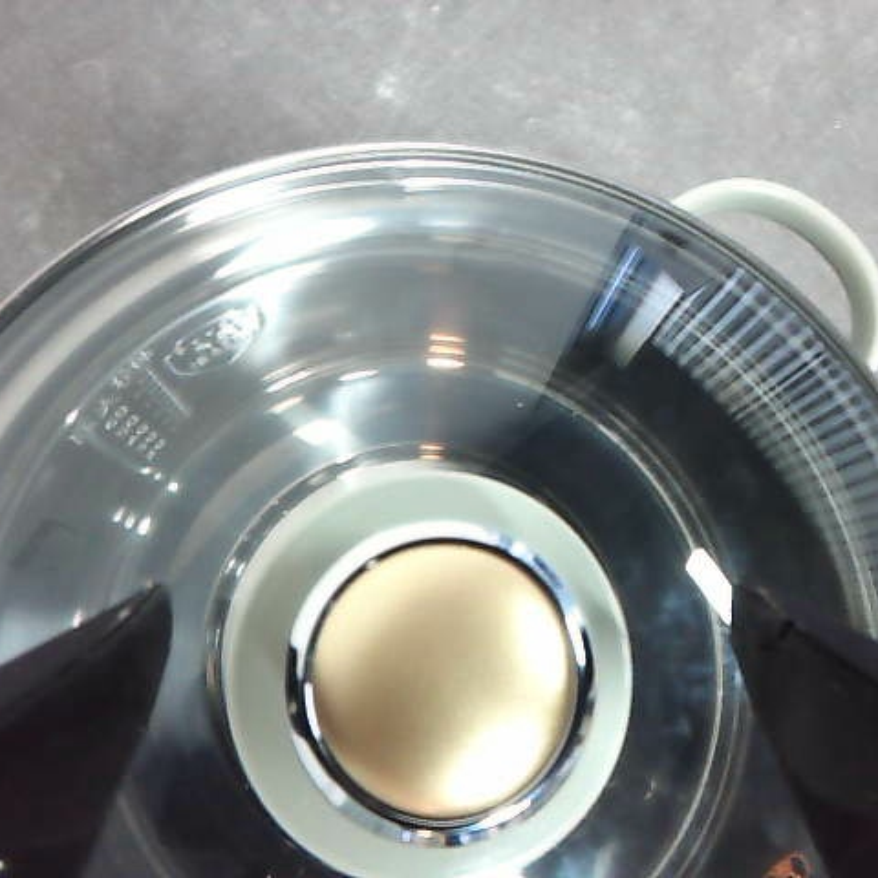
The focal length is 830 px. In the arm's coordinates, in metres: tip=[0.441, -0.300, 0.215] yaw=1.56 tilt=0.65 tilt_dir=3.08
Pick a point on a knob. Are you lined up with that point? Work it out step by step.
Knob: at (439, 679)
Where the gripper would land if lowered straight down: (457, 642)
Offset right in the picture: about -0.003 m
Offset up in the picture: about -0.006 m
Picture right, in the arm's axes = (cos(yaw), sin(yaw)) = (cos(1.56), sin(1.56)) = (0.011, 1.000)
Picture up, in the arm's axes = (-sin(yaw), cos(yaw)) = (-1.000, 0.011)
Move = offset right * picture right + offset up * picture up = -0.003 * (0.011, 1.000) + (-0.006) * (-1.000, 0.011) = (0.006, -0.003) m
Goal = tip + move = (0.441, -0.300) + (0.006, -0.003) = (0.447, -0.303) m
Distance to move = sqrt(0.006^2 + (-0.003)^2) = 0.007 m
Lined up (within 0.02 m)? 0.007 < 0.02, so yes
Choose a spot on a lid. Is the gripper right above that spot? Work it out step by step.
Lid: at (405, 366)
Where the gripper would land if lowered straight down: (457, 642)
Offset right in the picture: about -0.011 m
Offset up in the picture: about 0.075 m
Picture right, in the arm's axes = (cos(yaw), sin(yaw)) = (cos(1.56), sin(1.56)) = (0.011, 1.000)
Picture up, in the arm's axes = (-sin(yaw), cos(yaw)) = (-1.000, 0.011)
Move = offset right * picture right + offset up * picture up = -0.011 * (0.011, 1.000) + 0.075 * (-1.000, 0.011) = (-0.075, -0.010) m
Goal = tip + move = (0.441, -0.300) + (-0.075, -0.010) = (0.366, -0.310) m
Distance to move = sqrt((-0.075)^2 + (-0.010)^2) = 0.076 m
Lined up (within 0.02 m)? 0.076 >= 0.02, so no
